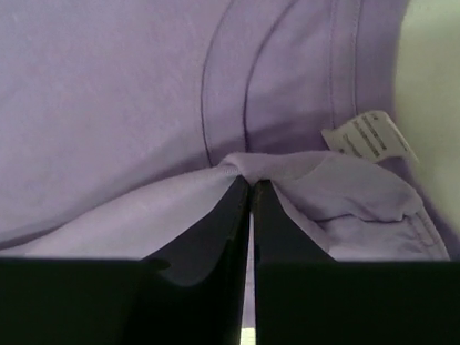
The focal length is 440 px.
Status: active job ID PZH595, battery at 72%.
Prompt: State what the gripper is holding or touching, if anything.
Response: The gripper is pinching a fold of light purple fabric.

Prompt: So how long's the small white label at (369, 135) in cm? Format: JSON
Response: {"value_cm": 3.5}

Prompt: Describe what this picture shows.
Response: A dark gripper is pinching a fold of light purple fabric that has stitched seams and a small white tag, with a pale surface visible beside it.

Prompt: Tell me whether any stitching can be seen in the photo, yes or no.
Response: Yes, lines of stitching are visible.

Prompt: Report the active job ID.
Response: The active job ID is PZH595.

